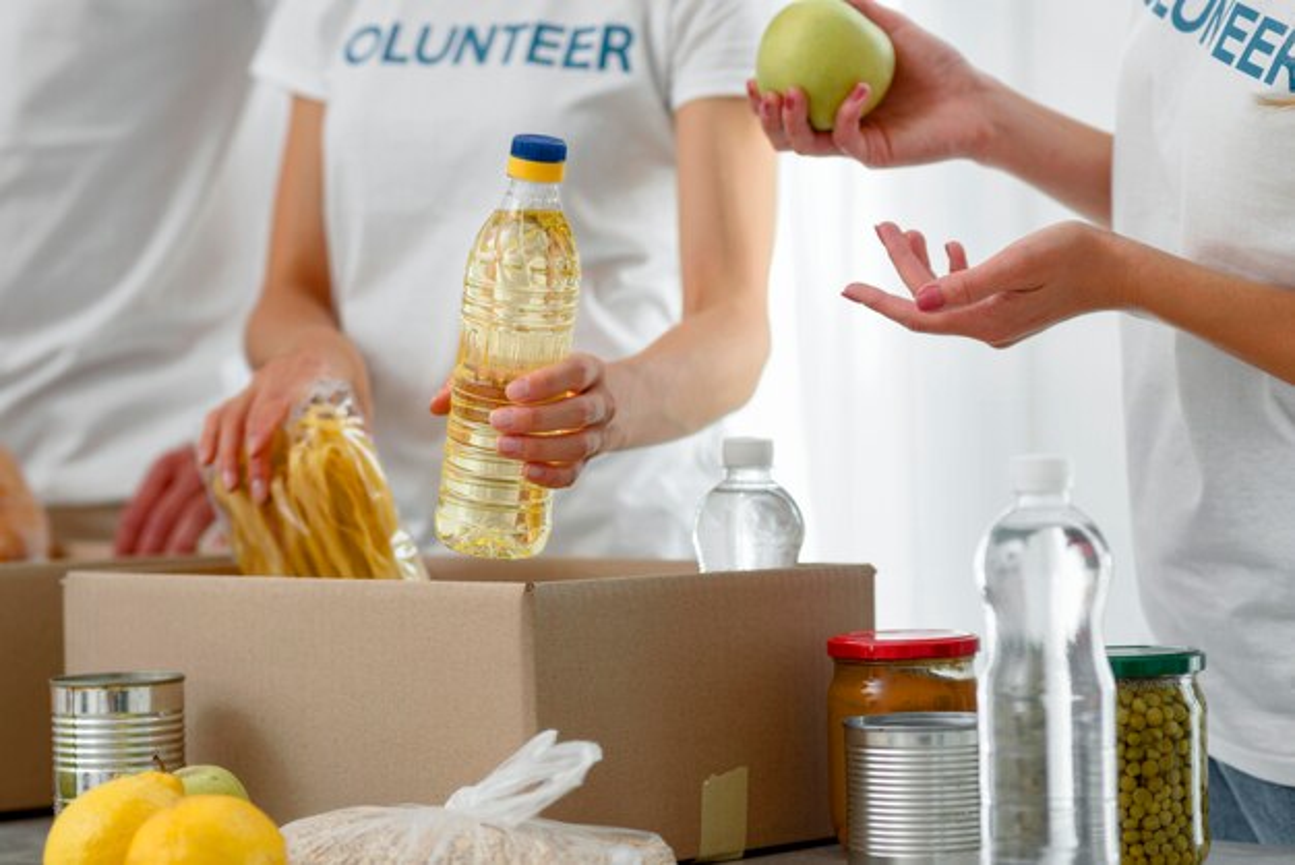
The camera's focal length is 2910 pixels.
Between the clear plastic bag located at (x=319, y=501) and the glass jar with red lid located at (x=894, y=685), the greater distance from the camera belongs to the clear plastic bag.
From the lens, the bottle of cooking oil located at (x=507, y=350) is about 1.78 m away.
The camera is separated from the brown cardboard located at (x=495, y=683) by 1.67 m.
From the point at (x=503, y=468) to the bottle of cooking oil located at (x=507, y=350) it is 0.08 m.
